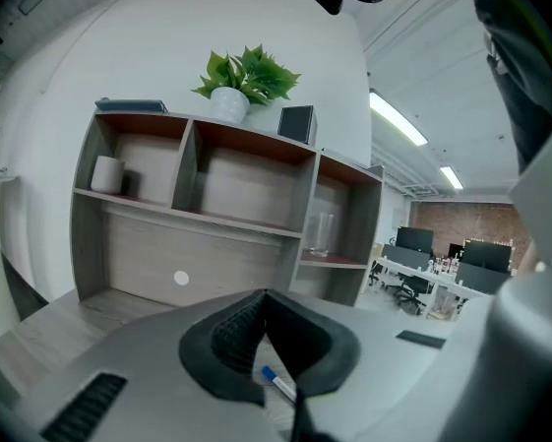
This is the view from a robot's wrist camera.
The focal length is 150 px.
Input: Given 0.64 m, is the spot at pixel 139,252 nearer the camera than that? Write 1 for yes and 0 for no.
Output: 1
Input: Given 1 m, is the spot at pixel 387,155 nearer the camera than that? Write 1 for yes and 0 for no.
Output: 0
Input: Given 1.1 m, is the spot at pixel 303,249 nearer the camera than that? Write 1 for yes and 0 for no.
Output: 1
